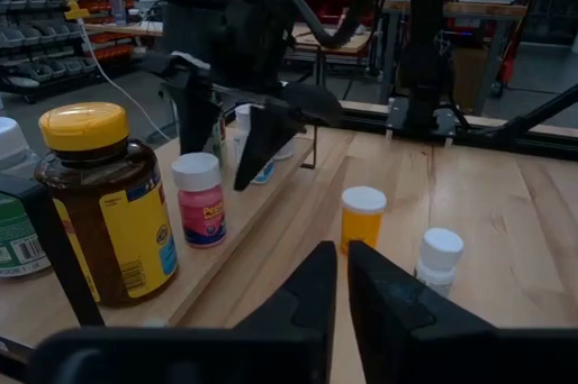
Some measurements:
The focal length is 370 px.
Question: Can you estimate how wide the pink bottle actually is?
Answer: 1.5 inches

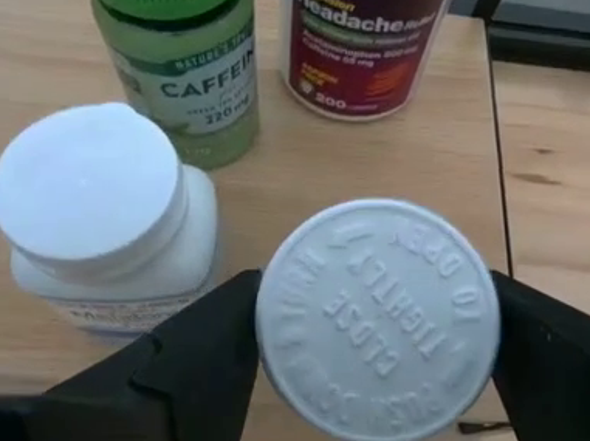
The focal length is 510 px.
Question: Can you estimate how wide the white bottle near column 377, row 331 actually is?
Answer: 1.8 inches

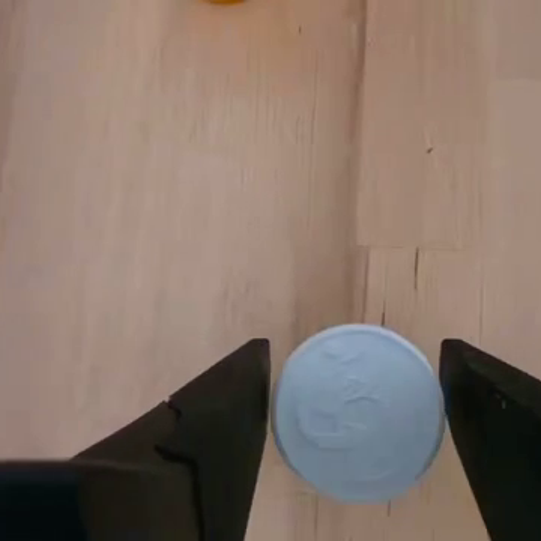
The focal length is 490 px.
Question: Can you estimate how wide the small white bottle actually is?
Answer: 1.2 inches

